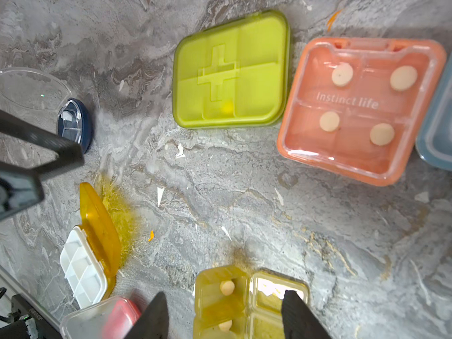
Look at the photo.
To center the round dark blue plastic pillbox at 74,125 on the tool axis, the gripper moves 20 cm left and 2 cm up.
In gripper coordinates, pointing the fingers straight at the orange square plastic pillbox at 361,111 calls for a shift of 7 cm right and 6 cm up.
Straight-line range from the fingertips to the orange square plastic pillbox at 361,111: 11 cm.
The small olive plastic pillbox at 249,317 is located 10 cm from the end effector's fingertips.
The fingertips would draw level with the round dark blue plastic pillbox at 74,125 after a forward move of 22 cm.
